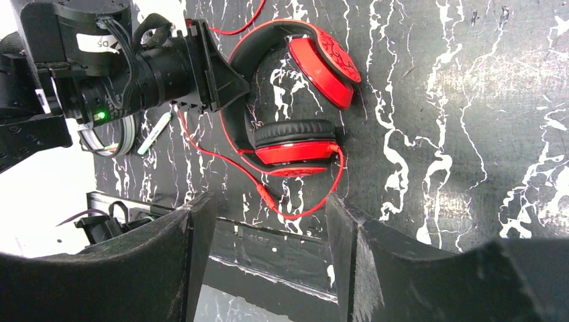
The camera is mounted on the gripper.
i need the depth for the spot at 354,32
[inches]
about 12.4 in

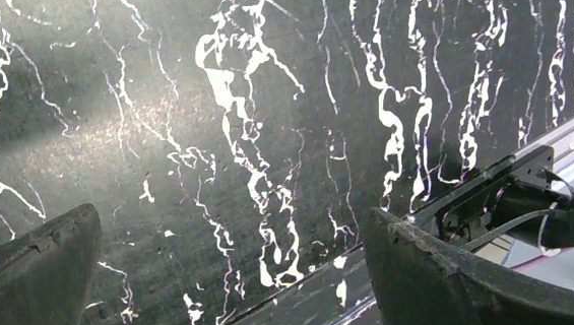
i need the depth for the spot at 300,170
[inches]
about 13.6 in

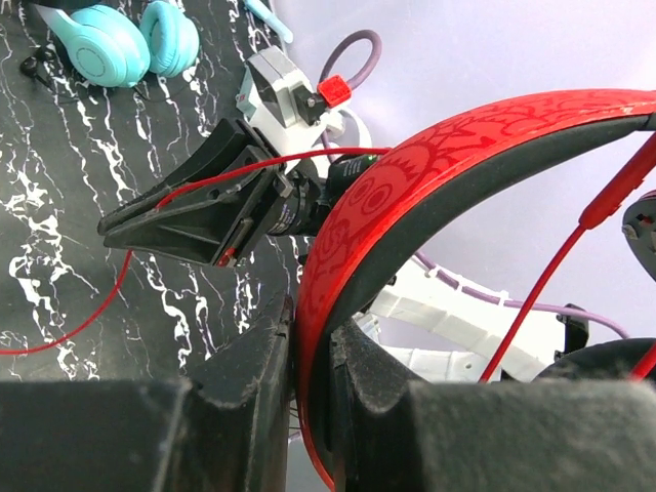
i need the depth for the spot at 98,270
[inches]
about 19.3 in

